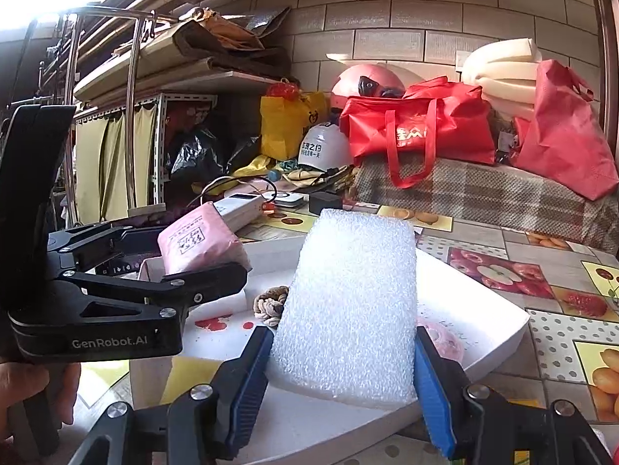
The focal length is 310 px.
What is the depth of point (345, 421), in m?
0.177
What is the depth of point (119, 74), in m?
0.758
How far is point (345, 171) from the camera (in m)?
0.907
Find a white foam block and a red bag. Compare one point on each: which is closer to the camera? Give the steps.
White foam block: at (344, 334), depth ≈ 11.1 cm
Red bag: at (441, 115), depth ≈ 64.9 cm
Comparison: 11.1 < 64.9
Answer: white foam block
